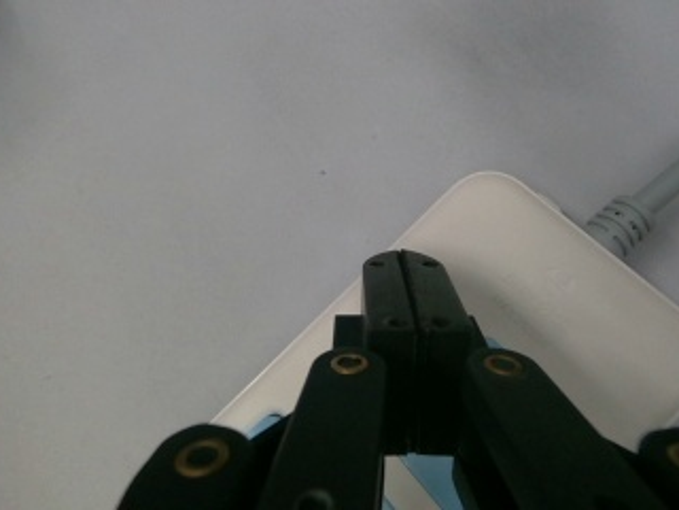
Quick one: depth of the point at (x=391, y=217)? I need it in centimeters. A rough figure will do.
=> 15cm.
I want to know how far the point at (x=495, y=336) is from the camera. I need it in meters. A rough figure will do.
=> 0.10m.
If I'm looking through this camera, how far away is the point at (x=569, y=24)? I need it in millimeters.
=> 150mm.
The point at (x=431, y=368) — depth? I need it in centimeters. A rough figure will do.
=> 7cm.
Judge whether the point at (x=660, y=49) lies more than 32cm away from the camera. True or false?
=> False.
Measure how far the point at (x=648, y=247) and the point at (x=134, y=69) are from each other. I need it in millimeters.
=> 208mm.
